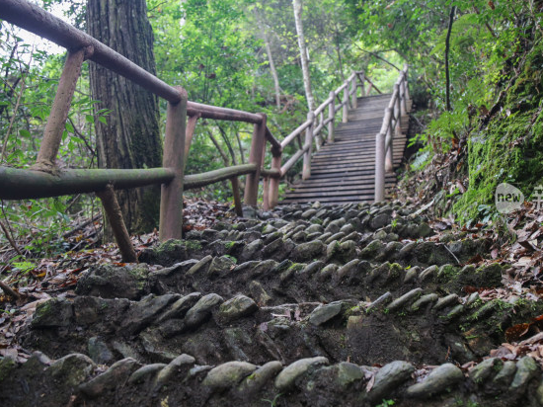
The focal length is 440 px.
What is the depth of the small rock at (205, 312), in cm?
182.5
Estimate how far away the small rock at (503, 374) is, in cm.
136.1
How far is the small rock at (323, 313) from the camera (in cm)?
186.2
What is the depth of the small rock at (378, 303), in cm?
192.8
